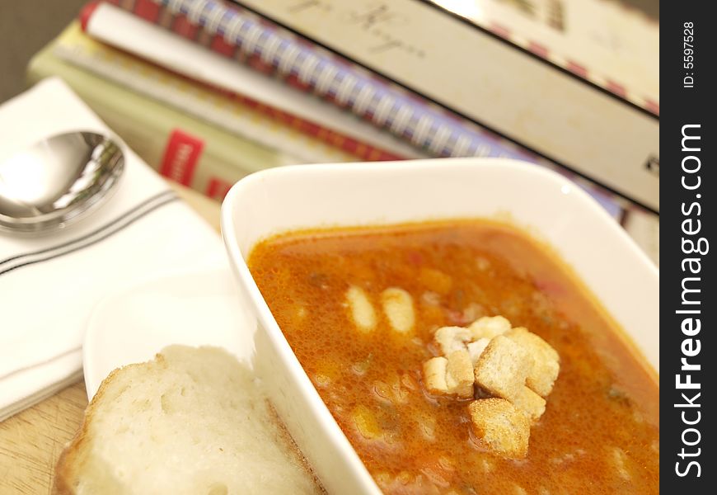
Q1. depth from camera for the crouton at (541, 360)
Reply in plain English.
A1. Seen from the camera, the crouton at (541, 360) lies at a depth of 23.3cm.

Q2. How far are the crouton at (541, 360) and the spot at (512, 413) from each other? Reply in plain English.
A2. From the crouton at (541, 360) to the spot at (512, 413) it is 1.7cm.

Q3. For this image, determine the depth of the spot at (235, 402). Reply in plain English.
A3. The spot at (235, 402) is at a depth of 23.4cm.

